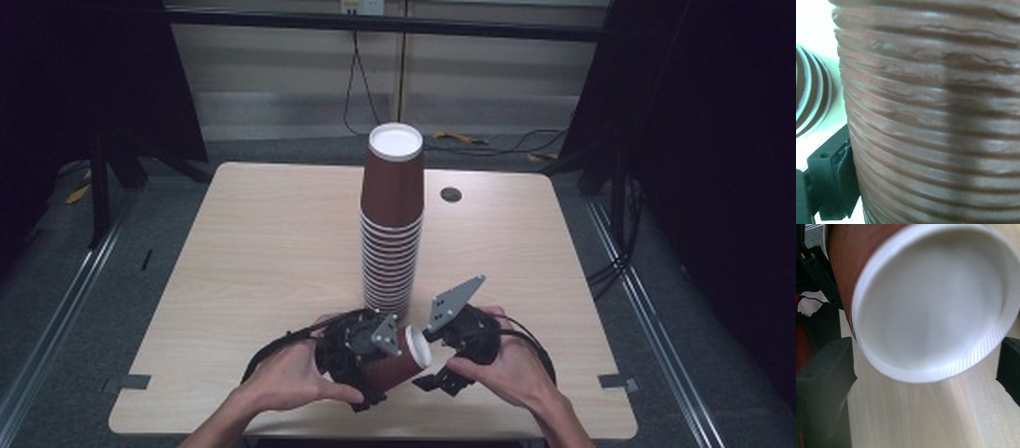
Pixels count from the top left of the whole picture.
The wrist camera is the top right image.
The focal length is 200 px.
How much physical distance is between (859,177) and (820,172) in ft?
0.04

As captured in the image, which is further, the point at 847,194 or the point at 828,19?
the point at 828,19

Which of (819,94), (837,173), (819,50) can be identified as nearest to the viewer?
(837,173)

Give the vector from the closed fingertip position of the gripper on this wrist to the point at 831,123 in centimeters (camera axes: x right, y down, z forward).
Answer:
(-9.0, 0.2, 7.3)

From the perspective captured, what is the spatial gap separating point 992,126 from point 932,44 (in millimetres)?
22

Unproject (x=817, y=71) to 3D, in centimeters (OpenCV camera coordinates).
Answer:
(-7.1, -3.2, 17.2)

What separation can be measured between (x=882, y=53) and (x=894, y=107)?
0.043 ft

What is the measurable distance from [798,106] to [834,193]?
106 mm

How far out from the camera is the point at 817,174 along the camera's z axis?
0.07 m

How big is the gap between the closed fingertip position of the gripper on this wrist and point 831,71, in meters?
0.13

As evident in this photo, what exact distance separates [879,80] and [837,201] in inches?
1.77

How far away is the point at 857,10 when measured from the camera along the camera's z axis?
0.05m

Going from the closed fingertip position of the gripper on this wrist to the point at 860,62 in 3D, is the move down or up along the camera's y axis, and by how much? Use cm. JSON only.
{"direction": "up", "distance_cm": 2.0}

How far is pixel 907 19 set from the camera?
0.04 m

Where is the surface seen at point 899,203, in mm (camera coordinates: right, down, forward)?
(-2, 25, 55)

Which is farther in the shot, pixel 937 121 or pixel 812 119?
pixel 812 119

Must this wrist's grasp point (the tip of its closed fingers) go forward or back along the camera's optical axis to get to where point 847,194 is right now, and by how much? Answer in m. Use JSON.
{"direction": "back", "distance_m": 0.038}

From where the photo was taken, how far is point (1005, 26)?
0.04m

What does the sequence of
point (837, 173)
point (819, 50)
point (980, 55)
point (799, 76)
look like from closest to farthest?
1. point (980, 55)
2. point (837, 173)
3. point (799, 76)
4. point (819, 50)

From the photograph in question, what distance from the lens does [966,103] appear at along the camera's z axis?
44 millimetres

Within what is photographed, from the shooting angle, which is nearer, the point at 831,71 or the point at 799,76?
the point at 799,76

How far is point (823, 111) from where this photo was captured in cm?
18.3

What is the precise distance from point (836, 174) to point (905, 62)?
0.143 feet

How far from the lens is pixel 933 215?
0.165 feet

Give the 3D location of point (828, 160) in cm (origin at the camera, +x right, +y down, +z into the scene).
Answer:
(-2.4, 1.5, 6.6)

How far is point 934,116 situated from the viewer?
4.6 centimetres

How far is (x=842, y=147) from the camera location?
73 mm
